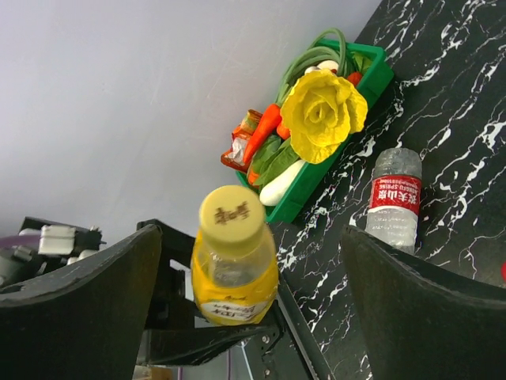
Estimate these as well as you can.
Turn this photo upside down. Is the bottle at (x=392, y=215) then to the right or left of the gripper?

Left

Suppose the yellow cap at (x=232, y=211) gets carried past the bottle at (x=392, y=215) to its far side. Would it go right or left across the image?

Right

